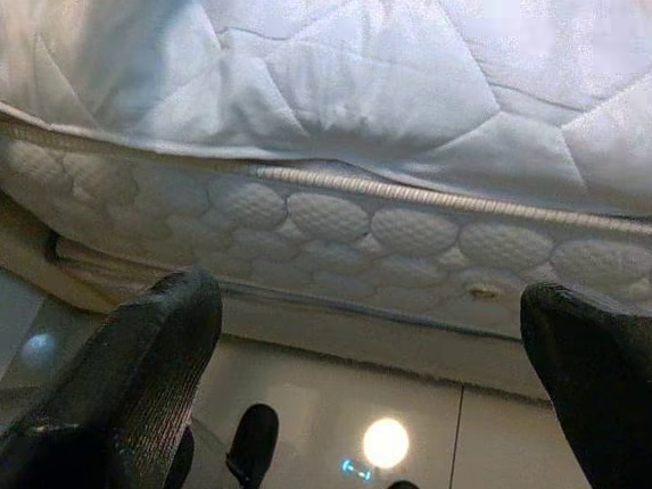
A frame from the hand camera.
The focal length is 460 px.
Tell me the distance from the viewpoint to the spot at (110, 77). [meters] 0.339
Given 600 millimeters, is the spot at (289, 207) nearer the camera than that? Yes.
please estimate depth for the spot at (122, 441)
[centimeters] 6.1
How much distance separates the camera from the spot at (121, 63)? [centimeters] 33.6
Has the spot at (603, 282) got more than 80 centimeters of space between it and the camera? No.
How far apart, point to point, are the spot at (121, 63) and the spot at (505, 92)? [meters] 0.266
